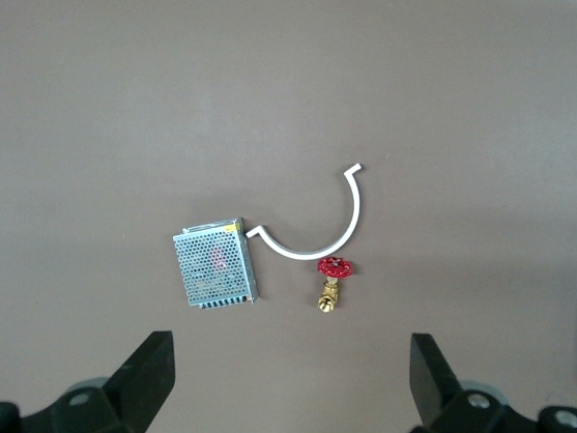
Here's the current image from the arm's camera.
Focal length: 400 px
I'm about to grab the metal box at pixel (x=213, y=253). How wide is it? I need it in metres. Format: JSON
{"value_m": 0.105}

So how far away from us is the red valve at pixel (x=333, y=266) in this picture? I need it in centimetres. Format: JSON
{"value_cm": 58.3}

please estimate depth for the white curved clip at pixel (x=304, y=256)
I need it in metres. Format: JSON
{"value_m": 0.601}

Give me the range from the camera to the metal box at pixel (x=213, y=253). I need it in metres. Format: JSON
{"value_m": 0.595}

